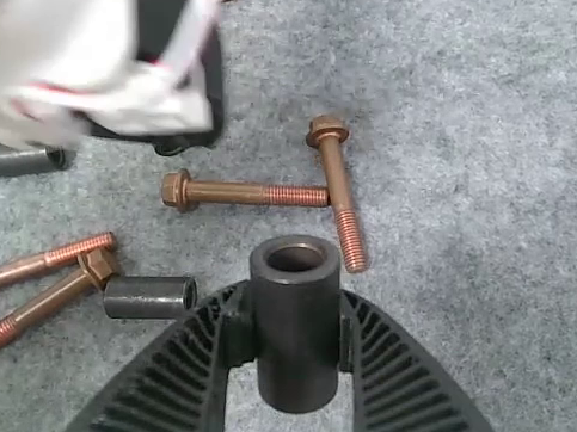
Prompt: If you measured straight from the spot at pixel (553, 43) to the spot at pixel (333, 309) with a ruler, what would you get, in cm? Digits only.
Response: 22.8

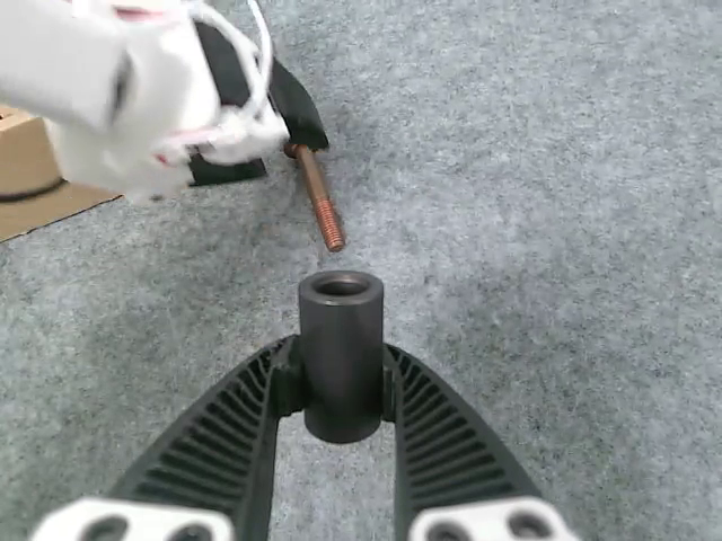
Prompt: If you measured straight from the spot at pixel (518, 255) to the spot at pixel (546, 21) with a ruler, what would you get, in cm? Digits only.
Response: 16.7

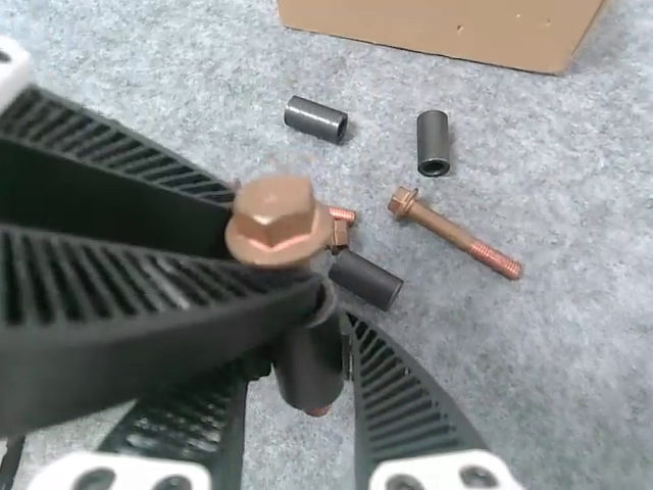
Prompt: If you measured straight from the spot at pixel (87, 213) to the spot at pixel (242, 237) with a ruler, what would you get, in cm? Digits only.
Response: 3.3

